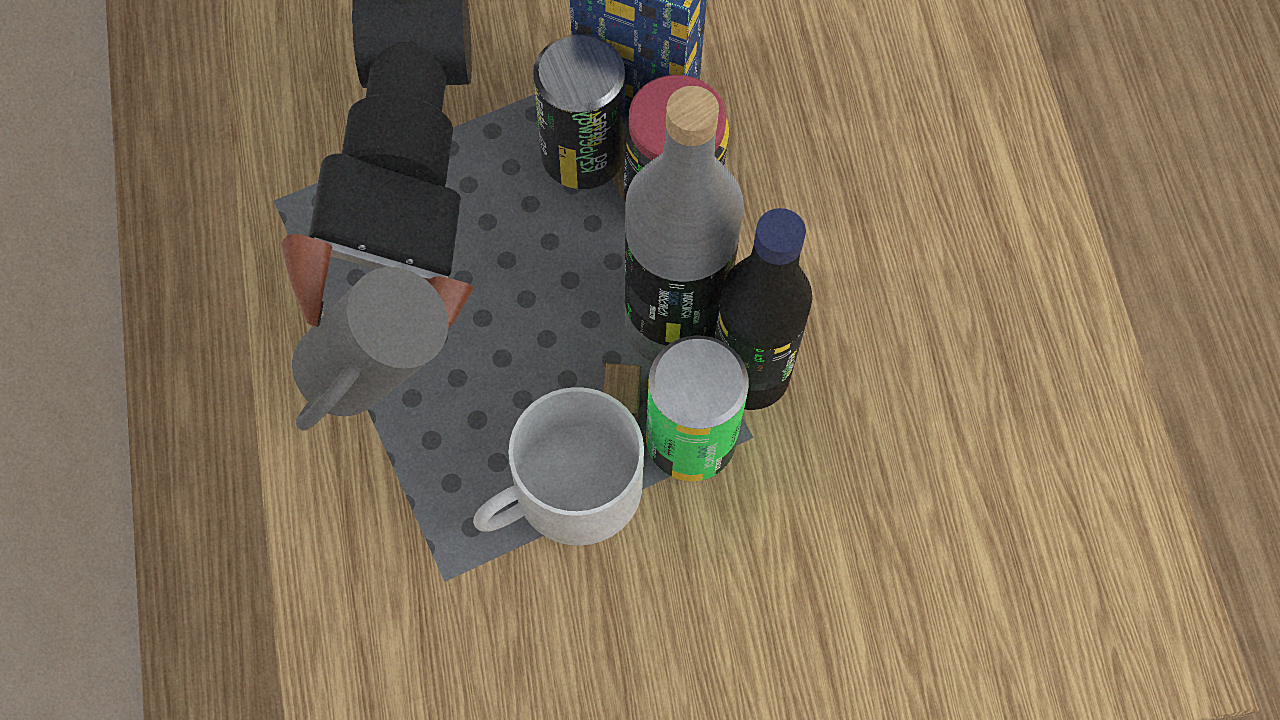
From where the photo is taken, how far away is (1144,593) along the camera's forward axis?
105.5 centimetres

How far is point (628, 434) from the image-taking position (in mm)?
1053

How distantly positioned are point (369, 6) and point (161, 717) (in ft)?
3.703

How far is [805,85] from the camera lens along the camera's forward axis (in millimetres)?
1212

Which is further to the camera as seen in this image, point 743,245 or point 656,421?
point 743,245

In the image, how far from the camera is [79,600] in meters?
1.670

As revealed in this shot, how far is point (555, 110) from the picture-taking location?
1.069 metres

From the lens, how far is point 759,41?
122.7cm

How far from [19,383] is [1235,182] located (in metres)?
1.643

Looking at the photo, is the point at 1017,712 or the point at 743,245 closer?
the point at 1017,712

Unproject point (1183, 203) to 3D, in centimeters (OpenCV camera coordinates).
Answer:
(77.8, -22.4, 213.5)

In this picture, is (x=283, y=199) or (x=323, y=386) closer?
(x=323, y=386)

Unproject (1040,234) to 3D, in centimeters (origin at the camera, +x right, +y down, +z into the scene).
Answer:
(31.2, -9.8, 116.3)

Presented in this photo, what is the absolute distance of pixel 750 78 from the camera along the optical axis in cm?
121.4

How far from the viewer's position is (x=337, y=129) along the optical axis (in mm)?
1191

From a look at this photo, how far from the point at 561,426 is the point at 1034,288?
0.379 metres

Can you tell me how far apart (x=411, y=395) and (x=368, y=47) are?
0.831ft
